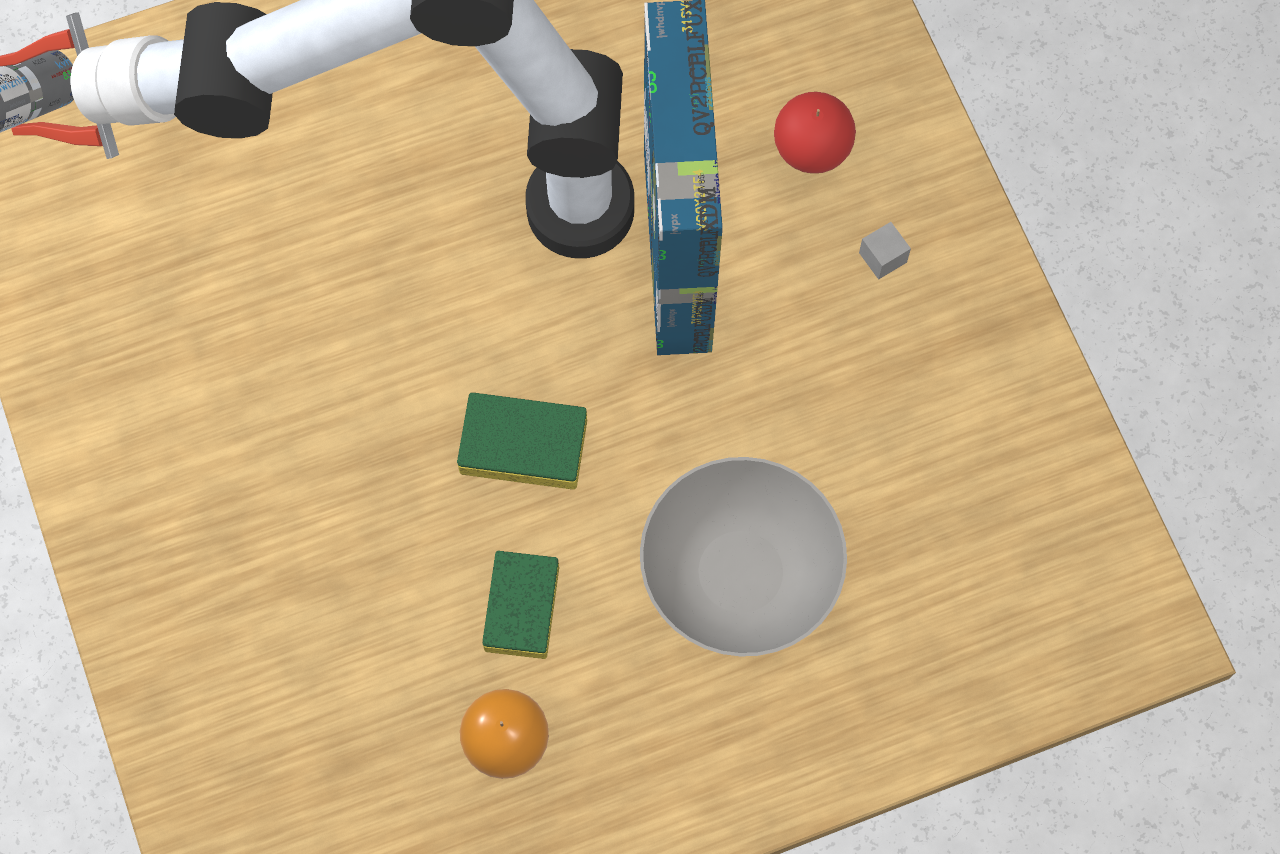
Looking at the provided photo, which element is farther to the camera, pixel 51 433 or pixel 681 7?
pixel 51 433

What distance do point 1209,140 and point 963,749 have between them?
1274mm

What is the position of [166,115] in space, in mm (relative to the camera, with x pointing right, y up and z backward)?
(-392, 258, -1878)

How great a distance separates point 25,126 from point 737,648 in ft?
2.493

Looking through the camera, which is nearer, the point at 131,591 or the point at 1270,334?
the point at 131,591

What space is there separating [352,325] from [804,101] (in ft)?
1.521

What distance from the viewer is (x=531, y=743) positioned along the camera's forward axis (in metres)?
1.894

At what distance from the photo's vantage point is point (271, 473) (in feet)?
6.676

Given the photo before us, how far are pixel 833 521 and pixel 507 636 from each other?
0.299 metres

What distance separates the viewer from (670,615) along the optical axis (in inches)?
76.75

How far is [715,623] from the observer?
6.492 feet

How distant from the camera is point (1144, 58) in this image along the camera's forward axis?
2.986 metres

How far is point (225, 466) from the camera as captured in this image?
2.037 metres

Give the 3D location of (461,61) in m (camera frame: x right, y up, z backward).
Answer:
(-0.171, 0.350, -2.172)

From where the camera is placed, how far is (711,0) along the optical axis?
2.194 meters

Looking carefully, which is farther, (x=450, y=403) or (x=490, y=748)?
(x=450, y=403)

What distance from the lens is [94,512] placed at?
2023 millimetres
